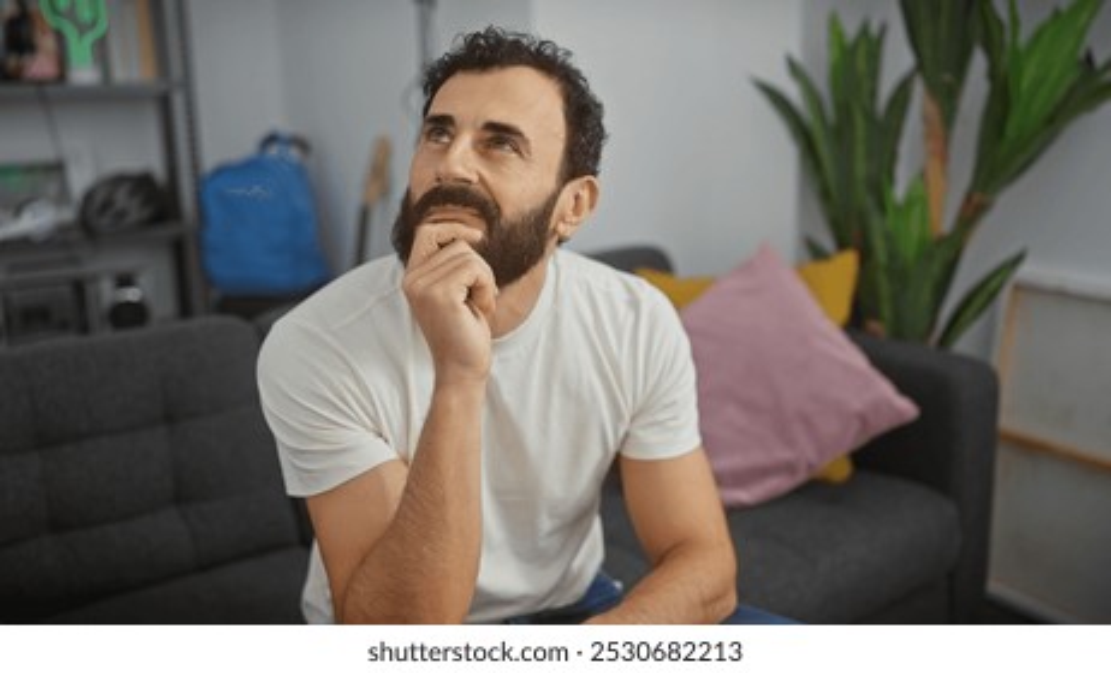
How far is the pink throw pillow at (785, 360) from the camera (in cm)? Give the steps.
Edges: (718, 279), (825, 467)
Real span ≈ 26.6 cm
Apparent span = √((825 − 718)² + (467 − 279)²) = 216 px
Focal length ≈ 1040 px
Distance = focal length × real span ÷ apparent span = 1040 × 26.6 ÷ 216 = 128.1 cm
